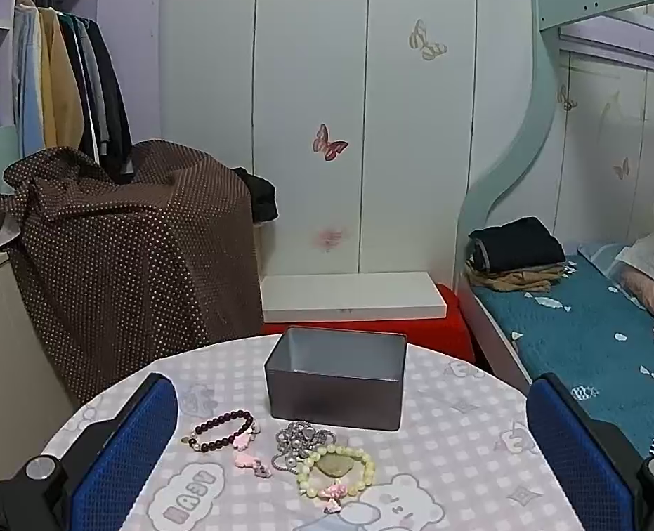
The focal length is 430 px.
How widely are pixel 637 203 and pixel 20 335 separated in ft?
7.318

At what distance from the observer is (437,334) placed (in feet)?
4.462

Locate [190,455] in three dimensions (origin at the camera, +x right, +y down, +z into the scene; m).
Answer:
(-0.141, 0.193, 0.398)

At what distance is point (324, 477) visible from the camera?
14.68 inches

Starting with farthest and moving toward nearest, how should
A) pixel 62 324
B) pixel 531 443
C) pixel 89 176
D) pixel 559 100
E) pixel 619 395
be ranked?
pixel 559 100, pixel 89 176, pixel 62 324, pixel 619 395, pixel 531 443

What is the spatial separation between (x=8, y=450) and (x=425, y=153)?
157.3 cm

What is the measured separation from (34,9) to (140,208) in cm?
73.7

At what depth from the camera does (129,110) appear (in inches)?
53.92

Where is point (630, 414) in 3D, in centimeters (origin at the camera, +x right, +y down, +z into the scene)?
(66.3, 33.7, 74.5)

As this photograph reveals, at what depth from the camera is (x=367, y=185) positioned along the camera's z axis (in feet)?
5.077

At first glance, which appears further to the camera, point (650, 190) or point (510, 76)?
point (650, 190)

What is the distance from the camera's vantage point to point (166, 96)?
1.422m

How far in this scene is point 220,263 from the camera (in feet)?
3.392

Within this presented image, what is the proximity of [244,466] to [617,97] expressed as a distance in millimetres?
1810

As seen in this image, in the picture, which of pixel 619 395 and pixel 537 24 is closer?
pixel 619 395

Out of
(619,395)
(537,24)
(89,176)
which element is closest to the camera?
(619,395)

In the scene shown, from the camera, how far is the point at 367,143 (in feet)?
4.896

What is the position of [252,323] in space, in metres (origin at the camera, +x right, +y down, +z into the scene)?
(-0.216, 0.167, 1.238)

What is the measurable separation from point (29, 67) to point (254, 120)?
31.83 inches

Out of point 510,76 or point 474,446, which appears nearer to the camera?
point 474,446

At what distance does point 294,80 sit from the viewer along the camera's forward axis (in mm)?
1415

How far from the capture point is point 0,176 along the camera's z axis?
857 millimetres

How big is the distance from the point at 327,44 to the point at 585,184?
114.1 centimetres
